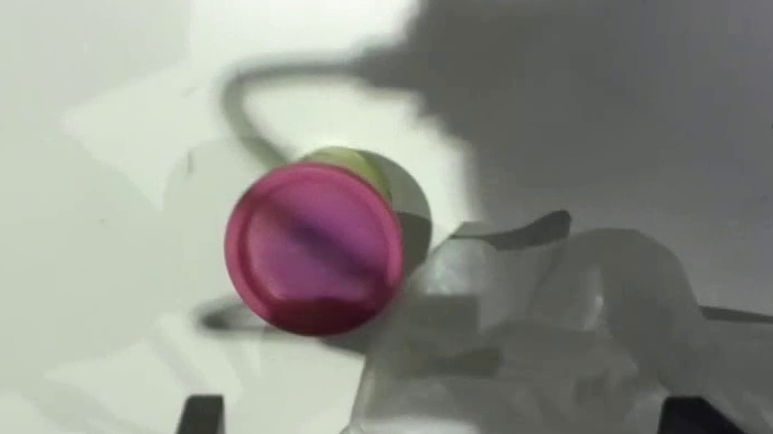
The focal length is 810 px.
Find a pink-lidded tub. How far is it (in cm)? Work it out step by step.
Position in the image: (313, 248)
Endpoints: (228, 274), (398, 221)
Apparent size = sqrt((398 - 228)**2 + (274 - 221)**2) = 178 px
Physical size ~ 5.1 cm
Distance from the camera = focal length * physical size / apparent size = 810 * 5.1 / 178 = 23.2 cm
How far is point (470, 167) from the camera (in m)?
0.263
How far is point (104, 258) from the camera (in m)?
0.302
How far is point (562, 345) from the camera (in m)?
0.250
